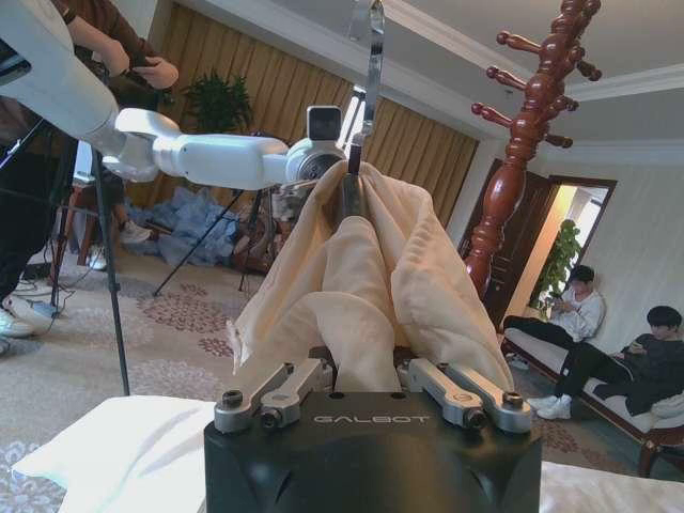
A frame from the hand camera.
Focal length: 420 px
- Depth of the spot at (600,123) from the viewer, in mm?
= 3970
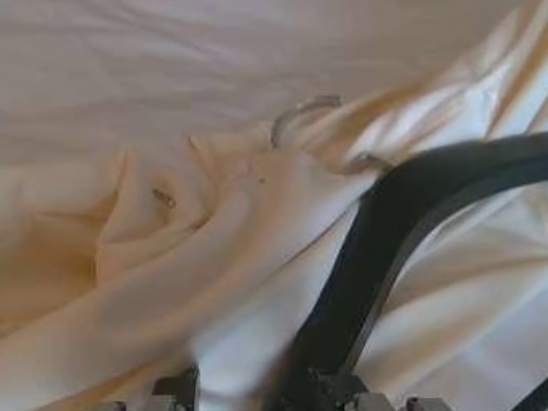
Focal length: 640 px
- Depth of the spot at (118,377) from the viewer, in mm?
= 206
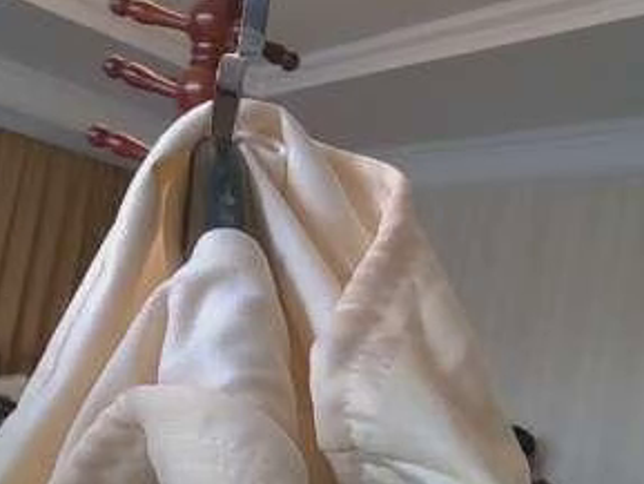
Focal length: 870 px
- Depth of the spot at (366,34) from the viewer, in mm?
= 4000
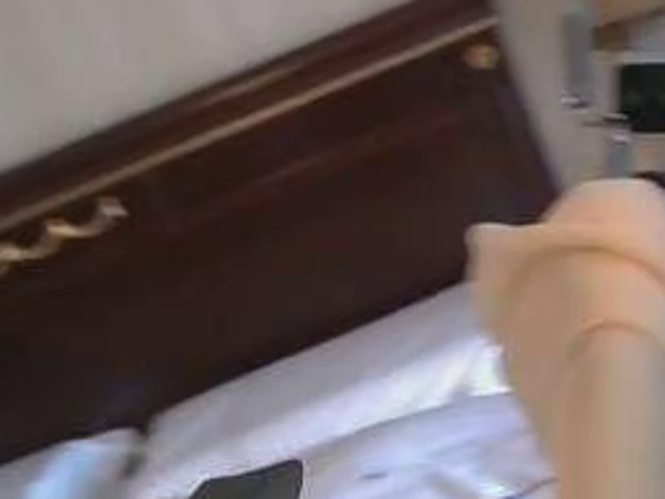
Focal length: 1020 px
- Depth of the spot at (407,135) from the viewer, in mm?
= 1925
